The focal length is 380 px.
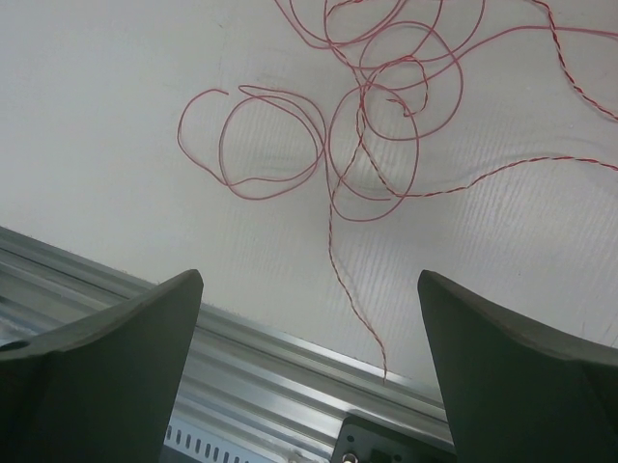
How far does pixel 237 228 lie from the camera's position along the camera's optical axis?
31.1cm

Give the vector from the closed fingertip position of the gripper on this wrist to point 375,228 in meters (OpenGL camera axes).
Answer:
(0.050, 0.024, -0.131)

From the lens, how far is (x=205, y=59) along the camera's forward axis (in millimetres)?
289

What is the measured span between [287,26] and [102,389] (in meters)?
0.264

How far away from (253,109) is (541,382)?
264mm

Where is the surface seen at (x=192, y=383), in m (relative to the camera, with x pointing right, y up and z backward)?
(-0.112, -0.140, -0.357)

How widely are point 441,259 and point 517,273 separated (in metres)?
0.051

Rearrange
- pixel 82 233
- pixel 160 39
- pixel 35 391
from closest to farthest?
pixel 35 391
pixel 160 39
pixel 82 233

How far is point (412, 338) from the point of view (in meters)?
0.289

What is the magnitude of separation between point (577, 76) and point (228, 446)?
0.405 meters

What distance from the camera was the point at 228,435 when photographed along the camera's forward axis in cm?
35.5

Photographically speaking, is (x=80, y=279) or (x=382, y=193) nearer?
(x=382, y=193)

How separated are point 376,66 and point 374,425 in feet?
0.920

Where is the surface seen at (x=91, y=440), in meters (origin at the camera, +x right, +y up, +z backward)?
(-0.046, -0.043, -0.079)

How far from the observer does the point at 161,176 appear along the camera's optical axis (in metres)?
0.320

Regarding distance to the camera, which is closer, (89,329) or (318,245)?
(89,329)

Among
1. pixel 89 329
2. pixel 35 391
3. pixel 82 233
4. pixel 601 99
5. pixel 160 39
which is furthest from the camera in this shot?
pixel 82 233

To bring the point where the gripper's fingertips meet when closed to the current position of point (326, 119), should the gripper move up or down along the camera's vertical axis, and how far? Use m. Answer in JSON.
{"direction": "up", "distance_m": 0.103}

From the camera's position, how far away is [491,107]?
0.243 m

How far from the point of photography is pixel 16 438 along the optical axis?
0.062 metres

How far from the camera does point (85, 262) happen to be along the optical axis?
364mm

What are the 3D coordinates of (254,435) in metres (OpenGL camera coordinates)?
(-0.052, -0.185, -0.348)

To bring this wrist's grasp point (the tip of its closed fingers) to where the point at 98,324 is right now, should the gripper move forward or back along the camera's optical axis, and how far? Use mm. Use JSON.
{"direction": "back", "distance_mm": 59}

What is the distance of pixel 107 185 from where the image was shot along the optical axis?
338 mm

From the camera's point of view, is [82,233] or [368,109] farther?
[82,233]

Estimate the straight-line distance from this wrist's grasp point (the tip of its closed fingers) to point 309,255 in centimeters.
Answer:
14.9

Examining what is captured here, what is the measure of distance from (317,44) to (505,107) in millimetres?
134
